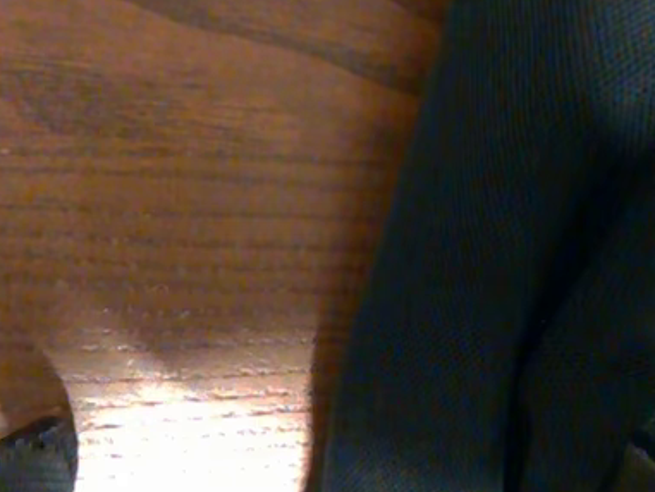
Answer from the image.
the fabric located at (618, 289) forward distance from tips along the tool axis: 1.5 centimetres
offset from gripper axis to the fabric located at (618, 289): right by 5.4 centimetres, then up by 2.1 centimetres
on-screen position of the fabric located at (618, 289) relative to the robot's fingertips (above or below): above
